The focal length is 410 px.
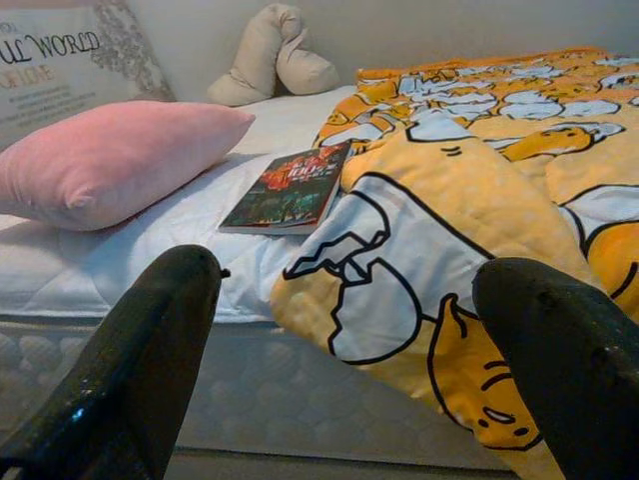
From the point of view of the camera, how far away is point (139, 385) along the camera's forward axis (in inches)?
2.40

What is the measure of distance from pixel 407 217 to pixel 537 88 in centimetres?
71.0

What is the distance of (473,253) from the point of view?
392mm

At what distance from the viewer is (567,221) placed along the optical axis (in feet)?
1.341

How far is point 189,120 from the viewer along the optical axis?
65.2cm

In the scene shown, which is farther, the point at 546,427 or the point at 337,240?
the point at 337,240

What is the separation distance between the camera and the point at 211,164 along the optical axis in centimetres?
71.0

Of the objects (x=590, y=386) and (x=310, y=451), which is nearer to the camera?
(x=590, y=386)

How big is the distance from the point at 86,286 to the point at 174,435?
1.741 feet

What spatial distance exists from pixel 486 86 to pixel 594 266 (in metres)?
0.794

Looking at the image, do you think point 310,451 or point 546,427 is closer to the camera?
point 546,427

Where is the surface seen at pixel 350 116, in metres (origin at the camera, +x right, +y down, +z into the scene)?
(0.071, -0.276, 0.940)

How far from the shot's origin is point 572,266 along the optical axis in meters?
0.358

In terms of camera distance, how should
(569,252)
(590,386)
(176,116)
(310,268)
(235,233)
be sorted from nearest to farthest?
(590,386), (569,252), (310,268), (235,233), (176,116)

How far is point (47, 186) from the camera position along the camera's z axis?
0.485m

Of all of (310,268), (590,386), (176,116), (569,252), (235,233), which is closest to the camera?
(590,386)

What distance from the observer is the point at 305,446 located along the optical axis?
21.54 inches

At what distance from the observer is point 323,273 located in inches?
17.26

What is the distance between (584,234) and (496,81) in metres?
0.819

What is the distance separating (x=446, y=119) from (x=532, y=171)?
0.124 meters

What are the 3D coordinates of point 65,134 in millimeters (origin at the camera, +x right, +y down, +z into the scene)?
(-337, -135, 538)

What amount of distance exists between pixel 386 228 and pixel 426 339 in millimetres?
121

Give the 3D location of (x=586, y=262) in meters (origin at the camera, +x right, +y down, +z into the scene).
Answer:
(0.235, 0.023, 0.359)
